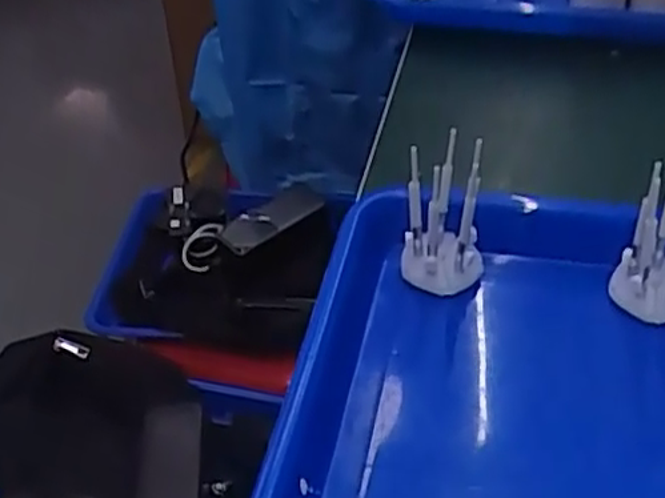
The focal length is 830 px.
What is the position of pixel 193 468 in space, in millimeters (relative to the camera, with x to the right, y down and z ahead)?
(-111, 175, 665)

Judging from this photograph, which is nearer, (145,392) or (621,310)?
(621,310)

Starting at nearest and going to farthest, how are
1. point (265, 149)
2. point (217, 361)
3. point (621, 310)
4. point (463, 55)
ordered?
point (621, 310), point (463, 55), point (217, 361), point (265, 149)

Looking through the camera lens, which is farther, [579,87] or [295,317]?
[295,317]

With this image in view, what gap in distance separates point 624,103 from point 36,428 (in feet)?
1.853

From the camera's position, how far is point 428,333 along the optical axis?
395 millimetres

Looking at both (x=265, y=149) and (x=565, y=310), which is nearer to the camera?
(x=565, y=310)

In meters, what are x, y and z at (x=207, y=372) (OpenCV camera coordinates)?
(-0.126, 0.123, 0.833)

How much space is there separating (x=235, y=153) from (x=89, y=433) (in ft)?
1.607

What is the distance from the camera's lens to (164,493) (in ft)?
2.167

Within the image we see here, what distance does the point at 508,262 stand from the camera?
420mm

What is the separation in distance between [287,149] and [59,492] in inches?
21.07

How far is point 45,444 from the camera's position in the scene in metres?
0.724

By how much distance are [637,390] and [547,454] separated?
5.3 centimetres

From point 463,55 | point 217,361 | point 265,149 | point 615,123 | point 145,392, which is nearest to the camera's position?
point 463,55

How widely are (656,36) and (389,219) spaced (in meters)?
0.294

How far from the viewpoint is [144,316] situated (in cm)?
87.1

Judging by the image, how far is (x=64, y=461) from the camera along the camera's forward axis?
0.708m

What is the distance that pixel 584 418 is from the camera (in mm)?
397

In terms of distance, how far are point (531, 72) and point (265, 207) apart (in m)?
0.398

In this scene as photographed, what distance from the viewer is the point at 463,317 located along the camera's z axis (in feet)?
1.311

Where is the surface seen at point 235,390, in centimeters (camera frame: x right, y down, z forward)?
(-9.2, 13.5, 78.9)

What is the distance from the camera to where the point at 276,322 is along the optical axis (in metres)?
0.865
